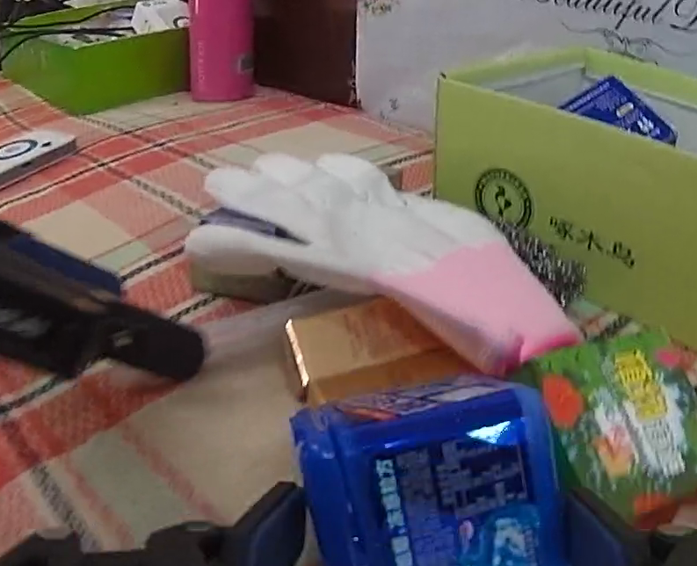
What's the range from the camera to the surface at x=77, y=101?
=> 0.579 metres
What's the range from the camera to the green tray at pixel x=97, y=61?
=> 0.573 metres
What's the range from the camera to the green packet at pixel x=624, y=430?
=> 0.192 metres
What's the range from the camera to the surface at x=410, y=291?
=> 0.224 metres
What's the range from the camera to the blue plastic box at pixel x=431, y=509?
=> 0.119 metres
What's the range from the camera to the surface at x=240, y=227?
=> 0.266 metres
